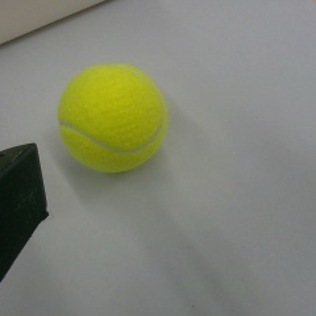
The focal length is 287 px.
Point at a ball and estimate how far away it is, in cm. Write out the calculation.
Pixel: (112, 117)
Edges: (58, 117), (168, 117)
Size in pixels = 168 - 58 = 110 px
Real size ≈ 6.4 cm
Depth = focal length * real size / size in pixels = 287 * 6.4 / 110 = 16.7 cm
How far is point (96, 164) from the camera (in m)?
0.168
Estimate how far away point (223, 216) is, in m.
0.188
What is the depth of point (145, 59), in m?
0.257
